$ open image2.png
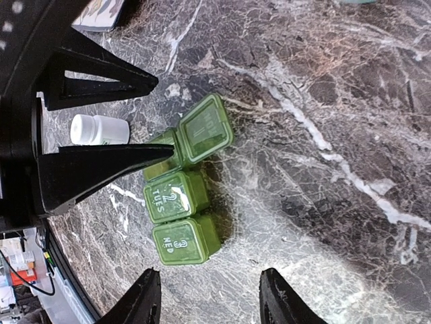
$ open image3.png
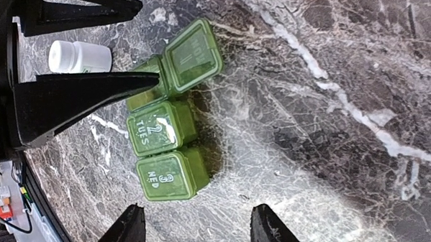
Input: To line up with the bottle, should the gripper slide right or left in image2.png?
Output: Left.
